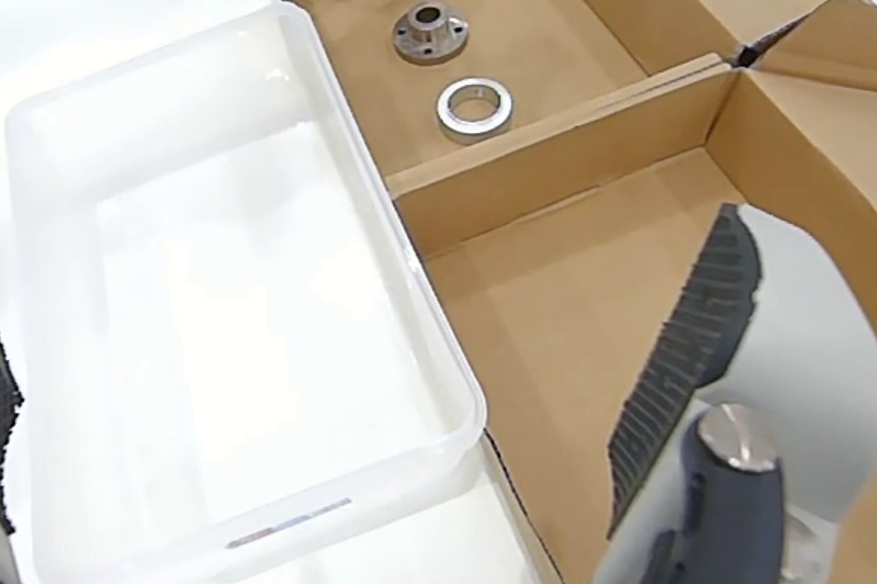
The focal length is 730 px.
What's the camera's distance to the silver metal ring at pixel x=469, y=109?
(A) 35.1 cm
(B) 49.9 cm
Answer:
(B) 49.9 cm
